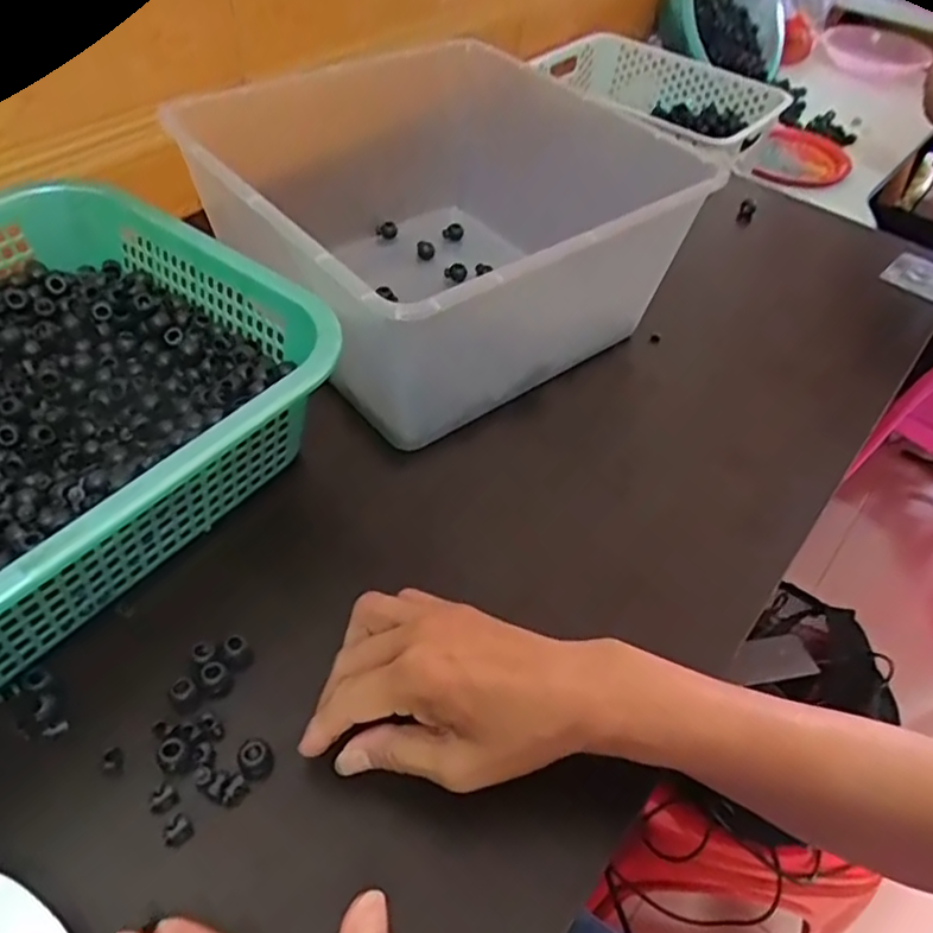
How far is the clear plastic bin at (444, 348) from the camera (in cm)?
58.6
